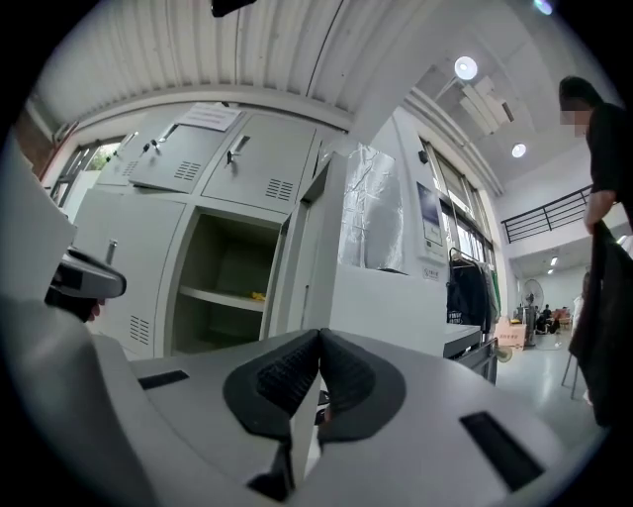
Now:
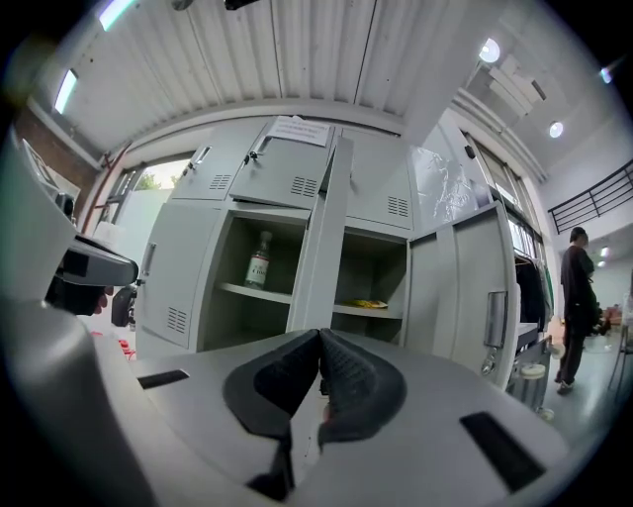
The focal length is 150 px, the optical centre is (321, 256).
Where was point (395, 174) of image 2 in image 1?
[290, 158]
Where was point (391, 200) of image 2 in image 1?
[273, 183]
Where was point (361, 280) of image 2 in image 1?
hidden
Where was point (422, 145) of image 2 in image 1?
[370, 143]
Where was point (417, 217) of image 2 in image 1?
hidden
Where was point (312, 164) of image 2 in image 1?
[203, 149]
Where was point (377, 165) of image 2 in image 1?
[272, 149]
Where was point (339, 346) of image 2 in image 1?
on the gripper
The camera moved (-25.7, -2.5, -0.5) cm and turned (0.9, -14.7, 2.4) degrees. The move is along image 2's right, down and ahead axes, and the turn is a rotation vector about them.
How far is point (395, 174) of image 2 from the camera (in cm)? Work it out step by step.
In image 1: (290, 158)
Lens distortion: too large to triangulate
Depth ≈ 45.5 cm
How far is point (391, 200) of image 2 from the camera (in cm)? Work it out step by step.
In image 1: (273, 183)
Lens distortion: too large to triangulate
Depth ≈ 42.8 cm
